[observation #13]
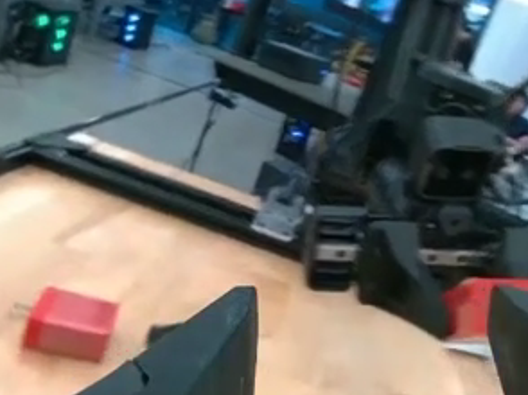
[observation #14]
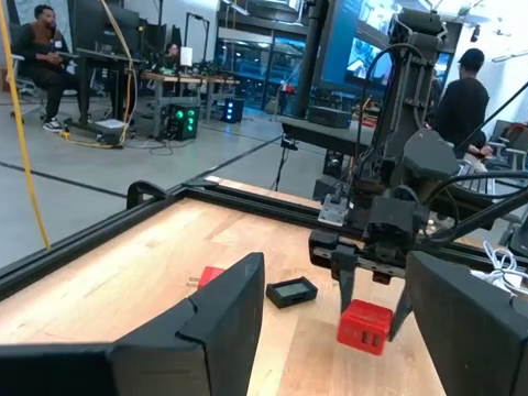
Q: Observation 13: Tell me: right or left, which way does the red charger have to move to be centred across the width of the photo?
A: right
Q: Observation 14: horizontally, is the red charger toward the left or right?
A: right
